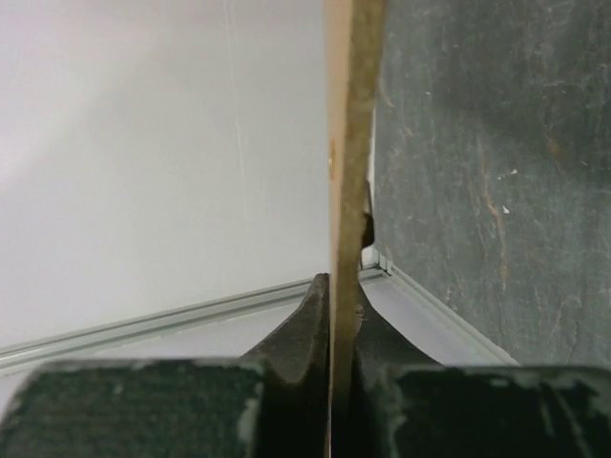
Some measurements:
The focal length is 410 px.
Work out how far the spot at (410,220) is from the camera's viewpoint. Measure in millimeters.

665 millimeters.

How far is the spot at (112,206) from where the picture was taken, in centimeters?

65.9 centimeters.

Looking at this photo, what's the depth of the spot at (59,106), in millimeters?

593 millimeters.

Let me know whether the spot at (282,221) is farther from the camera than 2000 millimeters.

No.

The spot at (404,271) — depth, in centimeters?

71.1 centimeters.

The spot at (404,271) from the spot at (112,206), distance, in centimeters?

48.3 centimeters.

